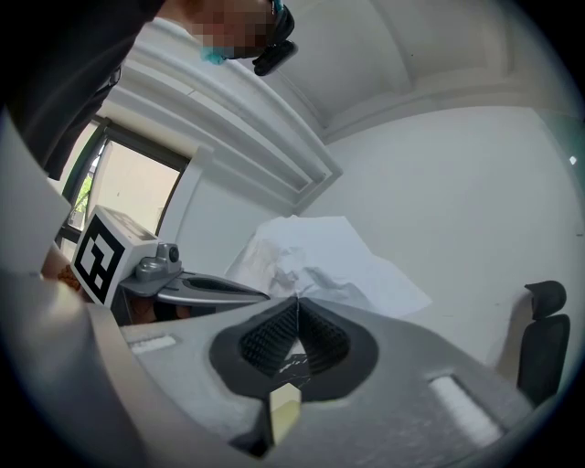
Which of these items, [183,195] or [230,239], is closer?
[183,195]

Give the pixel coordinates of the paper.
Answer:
(320, 255)

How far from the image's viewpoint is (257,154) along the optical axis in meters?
1.14

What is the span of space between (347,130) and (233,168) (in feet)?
4.18

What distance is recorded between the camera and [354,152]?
112.2 cm

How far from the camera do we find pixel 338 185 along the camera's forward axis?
1.14 metres

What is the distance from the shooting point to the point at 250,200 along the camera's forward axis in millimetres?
1129

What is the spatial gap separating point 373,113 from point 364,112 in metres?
0.14

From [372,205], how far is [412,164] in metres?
0.42

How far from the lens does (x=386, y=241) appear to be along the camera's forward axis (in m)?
0.73

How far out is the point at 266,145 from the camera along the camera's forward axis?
1065 millimetres

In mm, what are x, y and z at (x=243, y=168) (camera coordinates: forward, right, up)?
(1103, -434, 542)

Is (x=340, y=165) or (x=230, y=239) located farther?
(x=340, y=165)

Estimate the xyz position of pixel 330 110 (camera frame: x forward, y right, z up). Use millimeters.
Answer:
(1605, 537, 1767)

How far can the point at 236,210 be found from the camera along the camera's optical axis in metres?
1.04

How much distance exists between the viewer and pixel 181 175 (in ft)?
3.09

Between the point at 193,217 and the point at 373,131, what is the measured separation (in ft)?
5.51

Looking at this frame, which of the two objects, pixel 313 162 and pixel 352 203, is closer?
pixel 352 203
